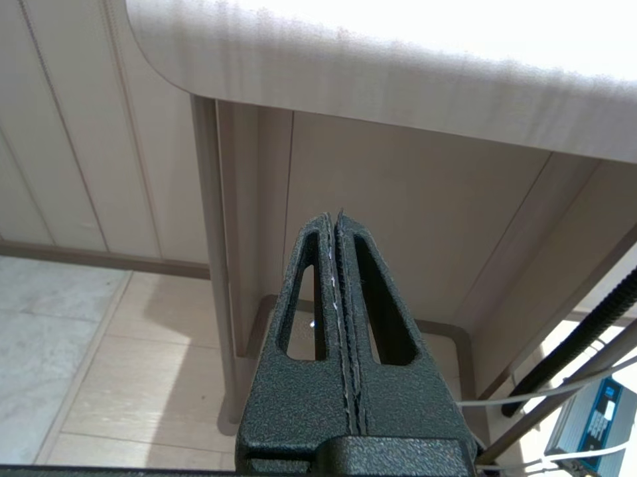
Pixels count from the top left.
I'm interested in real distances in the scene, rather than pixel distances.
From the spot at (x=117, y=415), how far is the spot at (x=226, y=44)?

0.749 m

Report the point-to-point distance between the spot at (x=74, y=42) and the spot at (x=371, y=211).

0.519 m

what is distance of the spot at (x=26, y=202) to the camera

0.848 m

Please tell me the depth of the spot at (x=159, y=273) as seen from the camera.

0.957 m

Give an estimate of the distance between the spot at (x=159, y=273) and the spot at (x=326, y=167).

0.504 m

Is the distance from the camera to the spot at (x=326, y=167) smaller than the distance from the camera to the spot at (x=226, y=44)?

no

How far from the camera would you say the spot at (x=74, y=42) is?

0.603 m

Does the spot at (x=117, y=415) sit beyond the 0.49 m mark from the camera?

yes

